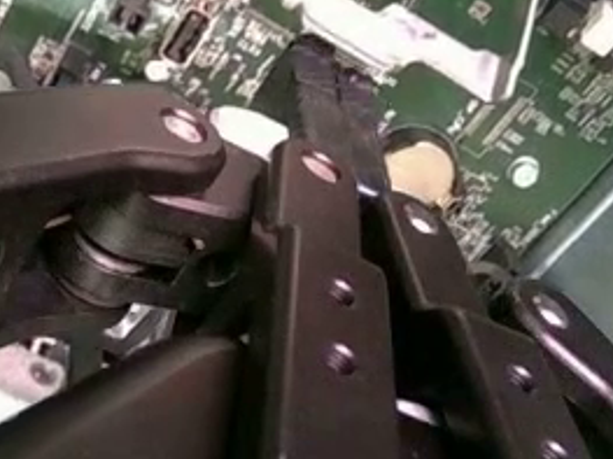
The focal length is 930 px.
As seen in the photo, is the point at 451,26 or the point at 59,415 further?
the point at 451,26

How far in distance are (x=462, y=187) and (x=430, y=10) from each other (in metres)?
0.045

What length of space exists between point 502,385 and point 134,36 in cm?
13.8

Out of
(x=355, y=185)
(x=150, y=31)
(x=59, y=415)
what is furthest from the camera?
(x=150, y=31)

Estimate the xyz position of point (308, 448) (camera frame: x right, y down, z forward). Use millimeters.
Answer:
(0, 17, 72)

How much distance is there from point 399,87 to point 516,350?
0.122 meters

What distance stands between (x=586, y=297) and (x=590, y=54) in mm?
56

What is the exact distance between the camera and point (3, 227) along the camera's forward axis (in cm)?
9.1

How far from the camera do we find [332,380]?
0.267 ft

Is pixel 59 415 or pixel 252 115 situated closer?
pixel 59 415

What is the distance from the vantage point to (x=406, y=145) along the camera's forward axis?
0.714 feet

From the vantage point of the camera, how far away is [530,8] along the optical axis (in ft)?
0.662

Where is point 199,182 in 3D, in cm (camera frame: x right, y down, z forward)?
(-1.3, -0.6, 11.2)

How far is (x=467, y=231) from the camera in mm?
239

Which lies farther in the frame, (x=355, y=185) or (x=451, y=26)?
(x=451, y=26)

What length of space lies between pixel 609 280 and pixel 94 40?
129 millimetres

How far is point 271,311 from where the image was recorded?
0.089m

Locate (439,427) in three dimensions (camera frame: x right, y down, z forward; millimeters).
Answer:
(13, 20, 96)

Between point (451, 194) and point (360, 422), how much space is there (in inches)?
6.02

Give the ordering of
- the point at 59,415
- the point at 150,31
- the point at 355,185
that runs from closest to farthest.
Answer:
the point at 59,415
the point at 355,185
the point at 150,31

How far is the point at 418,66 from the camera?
0.698 ft

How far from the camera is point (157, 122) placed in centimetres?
11.1

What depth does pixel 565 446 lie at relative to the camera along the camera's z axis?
0.296ft
